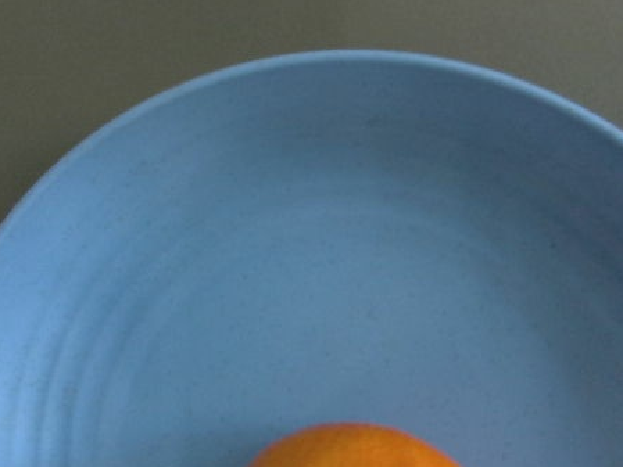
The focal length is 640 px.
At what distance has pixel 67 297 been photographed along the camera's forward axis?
7.01 inches

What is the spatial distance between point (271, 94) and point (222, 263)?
0.054 m

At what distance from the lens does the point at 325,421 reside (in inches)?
7.26

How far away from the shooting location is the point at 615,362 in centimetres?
17.2

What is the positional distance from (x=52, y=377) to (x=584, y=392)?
0.481 ft

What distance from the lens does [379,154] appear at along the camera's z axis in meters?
0.172

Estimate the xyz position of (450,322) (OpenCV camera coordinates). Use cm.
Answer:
(3.8, 2.5, 17.9)

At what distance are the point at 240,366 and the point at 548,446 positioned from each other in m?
0.088

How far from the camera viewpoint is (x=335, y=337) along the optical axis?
0.602 ft

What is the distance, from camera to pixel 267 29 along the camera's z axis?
18.8 centimetres

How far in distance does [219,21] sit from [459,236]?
3.72 inches

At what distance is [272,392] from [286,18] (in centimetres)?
10.9

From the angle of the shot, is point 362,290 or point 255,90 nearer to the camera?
point 255,90

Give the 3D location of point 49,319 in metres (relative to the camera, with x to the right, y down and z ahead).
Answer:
(-0.073, 0.024, 0.178)

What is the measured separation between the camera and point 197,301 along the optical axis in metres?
0.188

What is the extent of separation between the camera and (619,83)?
0.573ft

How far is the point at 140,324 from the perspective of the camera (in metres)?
0.187

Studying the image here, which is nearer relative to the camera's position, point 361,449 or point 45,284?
point 361,449

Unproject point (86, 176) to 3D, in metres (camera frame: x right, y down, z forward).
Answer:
(-0.058, -0.015, 0.166)

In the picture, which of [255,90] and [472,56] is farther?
[472,56]

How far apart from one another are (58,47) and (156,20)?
32 mm
